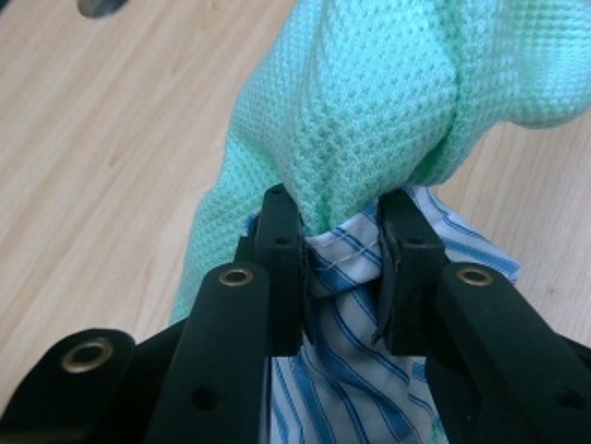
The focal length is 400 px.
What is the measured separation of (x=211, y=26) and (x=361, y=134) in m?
0.24

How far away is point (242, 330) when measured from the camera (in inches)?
2.47

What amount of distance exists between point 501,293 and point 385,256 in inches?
1.06

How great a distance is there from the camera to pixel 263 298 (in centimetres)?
7.0

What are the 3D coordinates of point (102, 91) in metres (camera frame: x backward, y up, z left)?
(-0.279, 0.090, 0.133)

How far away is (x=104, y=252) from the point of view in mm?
238

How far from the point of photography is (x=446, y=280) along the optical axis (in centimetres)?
7.3

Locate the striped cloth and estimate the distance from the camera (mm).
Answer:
(348, 361), 94 mm

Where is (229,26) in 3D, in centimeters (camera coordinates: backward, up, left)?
(-27.6, 13.4, 4.5)

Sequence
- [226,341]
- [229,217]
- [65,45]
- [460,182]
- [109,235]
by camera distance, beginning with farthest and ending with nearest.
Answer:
[65,45]
[109,235]
[460,182]
[229,217]
[226,341]

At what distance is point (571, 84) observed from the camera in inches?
3.75

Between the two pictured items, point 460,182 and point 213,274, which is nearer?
point 213,274

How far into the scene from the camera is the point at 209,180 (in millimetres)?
240

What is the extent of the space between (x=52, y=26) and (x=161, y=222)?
19.9 cm

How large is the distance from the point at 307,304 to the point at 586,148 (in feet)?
0.63

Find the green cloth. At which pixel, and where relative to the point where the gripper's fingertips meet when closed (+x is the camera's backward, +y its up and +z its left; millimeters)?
[394,102], offset (27, 27, -9)

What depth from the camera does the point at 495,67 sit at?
3.43 inches

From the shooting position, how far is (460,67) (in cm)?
8.5
